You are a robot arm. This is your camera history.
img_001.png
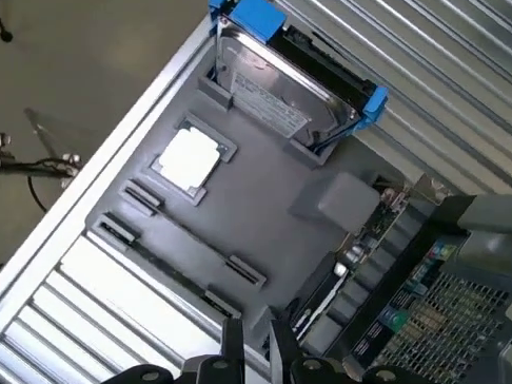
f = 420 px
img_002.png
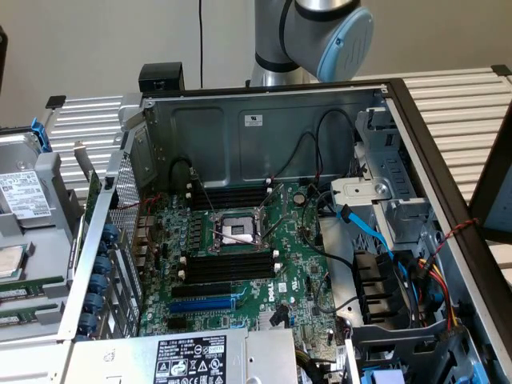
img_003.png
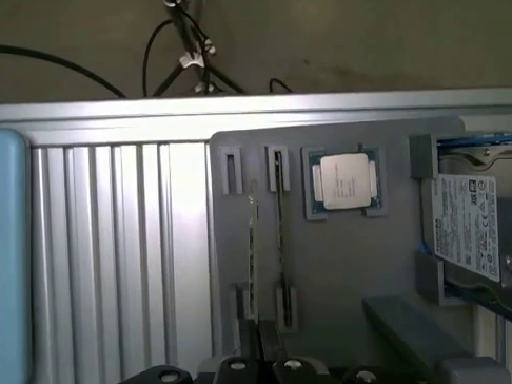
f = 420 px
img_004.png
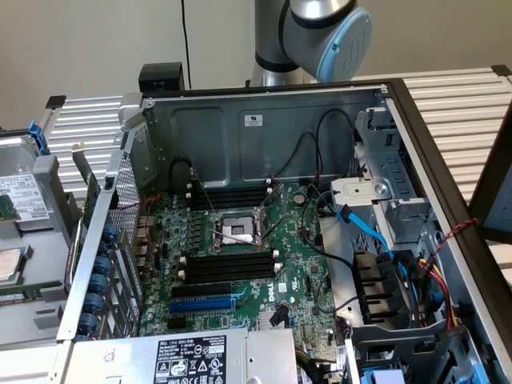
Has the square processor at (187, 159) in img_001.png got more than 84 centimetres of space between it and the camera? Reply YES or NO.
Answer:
NO
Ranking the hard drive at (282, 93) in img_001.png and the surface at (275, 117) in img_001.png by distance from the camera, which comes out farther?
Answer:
surface at (275, 117) in img_001.png
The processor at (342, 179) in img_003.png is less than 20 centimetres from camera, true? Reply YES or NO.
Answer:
NO
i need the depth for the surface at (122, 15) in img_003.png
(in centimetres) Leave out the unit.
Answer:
114.9
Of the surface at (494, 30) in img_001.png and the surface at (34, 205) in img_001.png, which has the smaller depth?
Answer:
surface at (494, 30) in img_001.png
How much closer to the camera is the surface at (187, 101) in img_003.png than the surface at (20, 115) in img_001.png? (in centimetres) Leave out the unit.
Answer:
84.4
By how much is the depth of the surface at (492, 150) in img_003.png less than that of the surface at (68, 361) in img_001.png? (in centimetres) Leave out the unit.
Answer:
10.2
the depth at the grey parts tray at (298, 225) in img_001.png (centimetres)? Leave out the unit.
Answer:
37.8
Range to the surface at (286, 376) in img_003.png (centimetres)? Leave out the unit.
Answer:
10.5
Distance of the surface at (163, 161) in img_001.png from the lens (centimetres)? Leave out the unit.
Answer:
35.5
